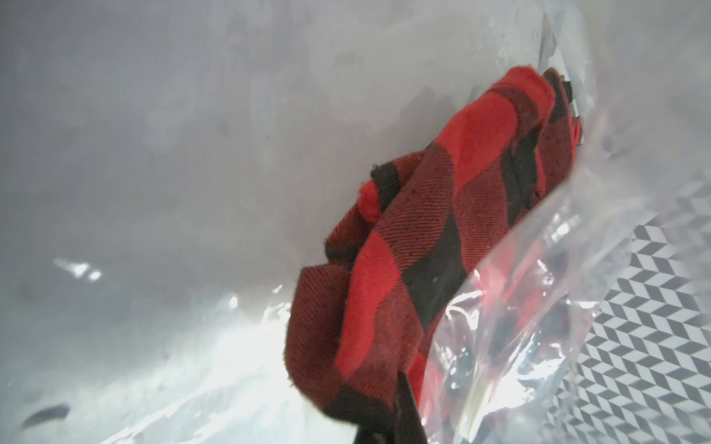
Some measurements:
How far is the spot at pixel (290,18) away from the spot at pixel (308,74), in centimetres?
1.8 cm.
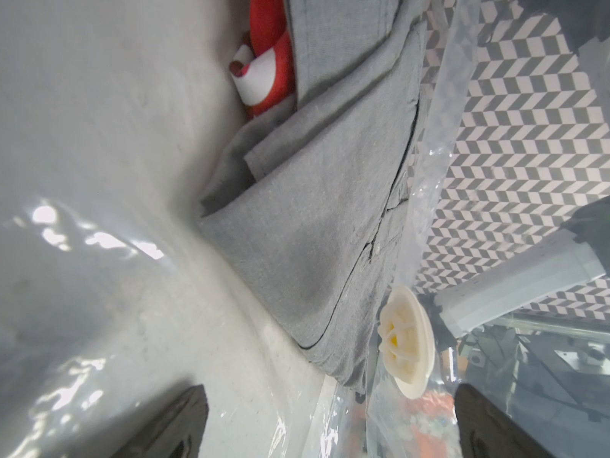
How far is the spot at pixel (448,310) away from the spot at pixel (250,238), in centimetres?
37.6 cm.
